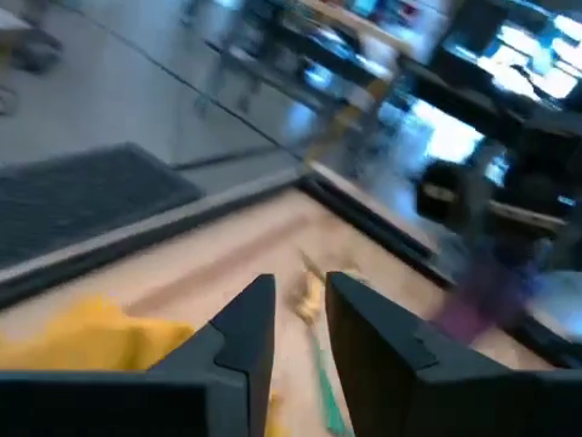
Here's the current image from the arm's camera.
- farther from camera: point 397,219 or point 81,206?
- Point 397,219.
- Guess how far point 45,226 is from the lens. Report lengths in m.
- Roughly 0.62 m.
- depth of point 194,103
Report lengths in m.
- Roughly 3.06 m.
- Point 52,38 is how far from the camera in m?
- Roughly 2.50 m.
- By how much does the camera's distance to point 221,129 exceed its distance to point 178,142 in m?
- Roughly 0.50 m.
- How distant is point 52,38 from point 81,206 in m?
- Roughly 2.48 m.
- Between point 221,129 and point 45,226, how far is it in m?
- Roughly 2.36 m.
